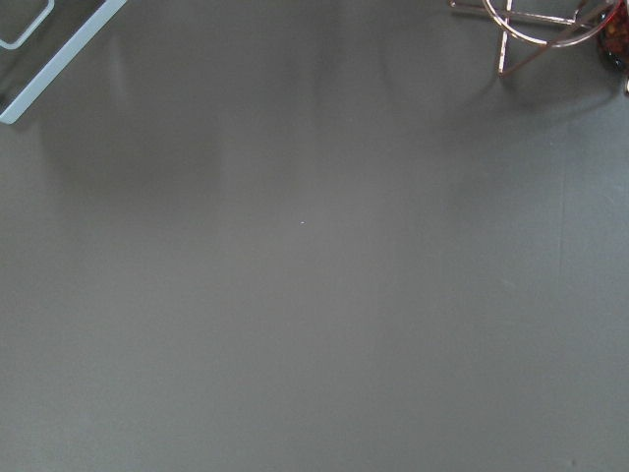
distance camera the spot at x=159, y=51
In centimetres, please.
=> ~31 centimetres
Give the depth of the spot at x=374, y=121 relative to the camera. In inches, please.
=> ~12 inches
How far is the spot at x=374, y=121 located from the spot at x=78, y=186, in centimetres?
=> ~21 centimetres
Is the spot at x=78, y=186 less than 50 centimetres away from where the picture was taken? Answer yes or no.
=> yes
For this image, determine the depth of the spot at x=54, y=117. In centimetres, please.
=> ~32 centimetres
